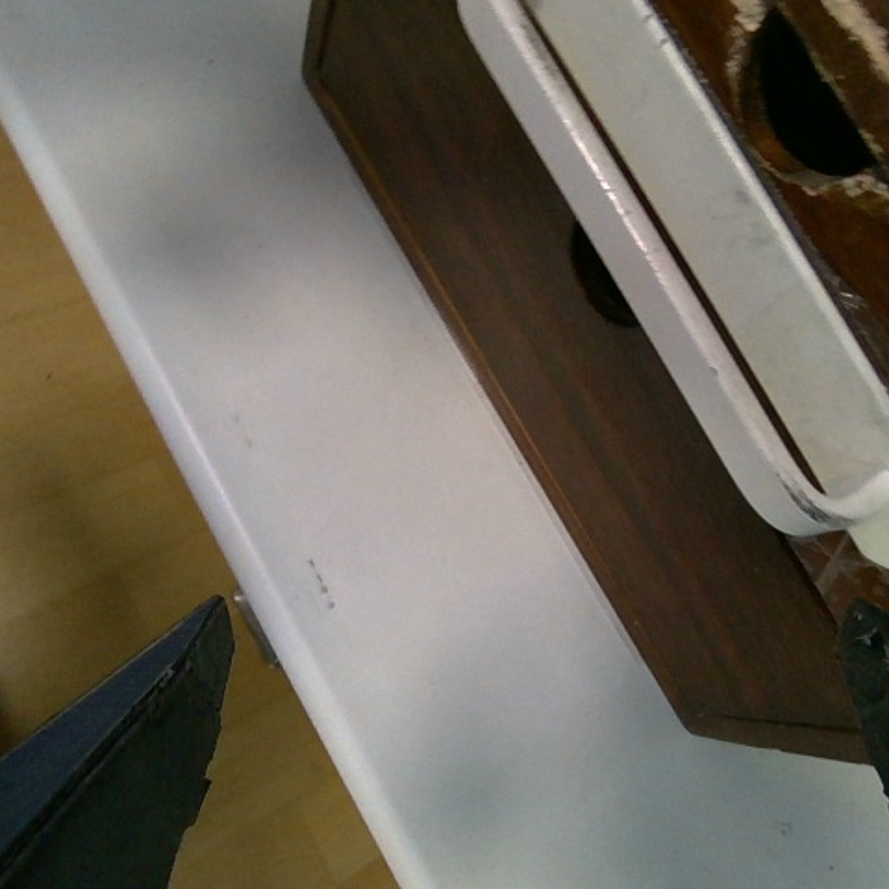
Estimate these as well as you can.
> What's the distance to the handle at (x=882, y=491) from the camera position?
Approx. 17.1 cm
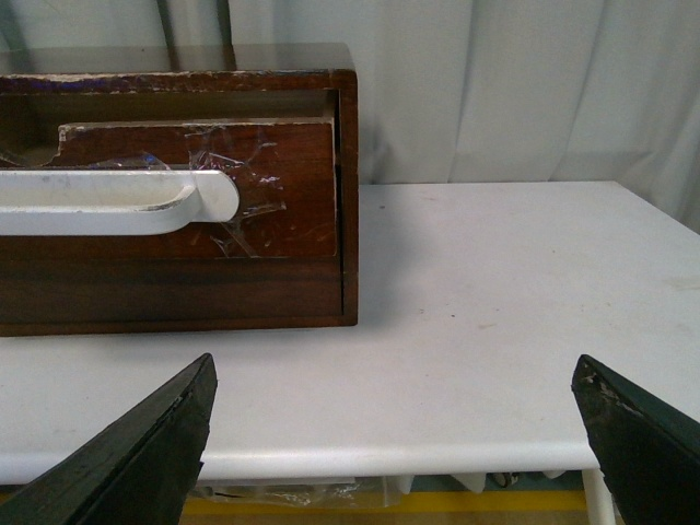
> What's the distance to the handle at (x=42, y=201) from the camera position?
Approx. 23.2 cm
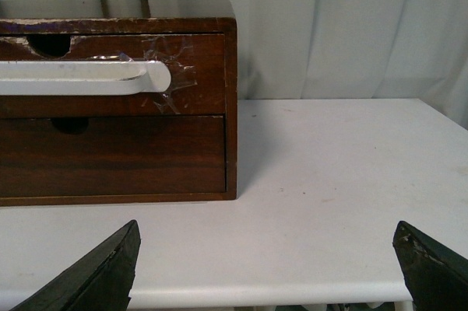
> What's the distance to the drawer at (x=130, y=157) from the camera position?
Approx. 34.9 cm
